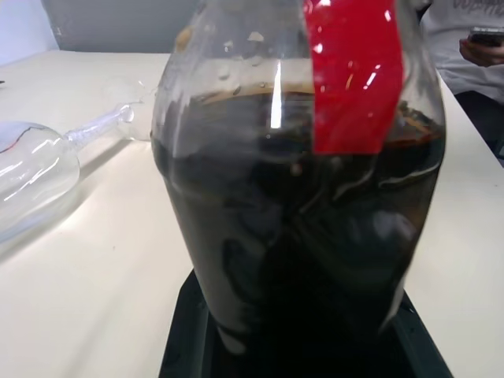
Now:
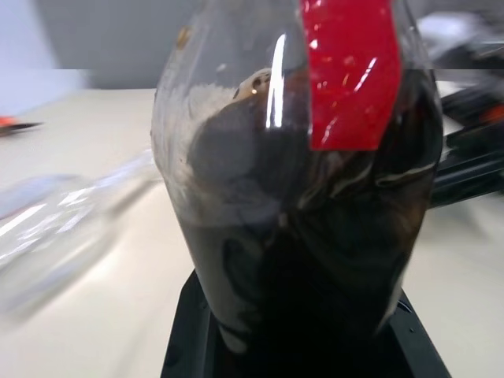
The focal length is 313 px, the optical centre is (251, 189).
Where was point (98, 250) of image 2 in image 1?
[63, 204]
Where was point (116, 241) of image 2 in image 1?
[84, 196]
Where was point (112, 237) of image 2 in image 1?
[79, 192]
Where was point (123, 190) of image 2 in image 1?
[93, 147]
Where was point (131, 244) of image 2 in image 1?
[99, 199]
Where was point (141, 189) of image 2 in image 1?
[113, 146]
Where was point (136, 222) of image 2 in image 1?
[106, 178]
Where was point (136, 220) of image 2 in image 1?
[106, 176]
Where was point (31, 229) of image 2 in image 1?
out of view
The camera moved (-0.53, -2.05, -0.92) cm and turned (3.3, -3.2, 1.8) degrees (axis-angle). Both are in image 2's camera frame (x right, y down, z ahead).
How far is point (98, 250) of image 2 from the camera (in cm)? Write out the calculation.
Match in image 1: (63, 204)
Lens distortion: small
Without the rotation = (63, 204) rotated by (-3.3, 3.2, -1.8) degrees = (86, 227)
Shift in y = 227 - 250 = -23 px
Pixels from centre = 227 - 189 = 38 px
Depth = (focal length * move down - pixels from centre * move ahead) / shift = (313 * (-2.05) - 38 * (-0.92)) / (-23) = (-641.65 - (-34.96)) / (-23) = -606.69 / (-23) = 26.4 cm
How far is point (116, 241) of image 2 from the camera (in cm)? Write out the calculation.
Match in image 1: (84, 196)
Lens distortion: small
Without the rotation = (84, 196) rotated by (-3.3, 3.2, -1.8) degrees = (106, 218)
Shift in y = 218 - 241 = -23 px
Pixels from centre = 218 - 189 = 29 px
Depth = (focal length * move down - pixels from centre * move ahead) / shift = (313 * (-2.05) - 29 * (-0.92)) / (-23) = (-641.65 - (-26.68)) / (-23) = -614.97 / (-23) = 26.7 cm
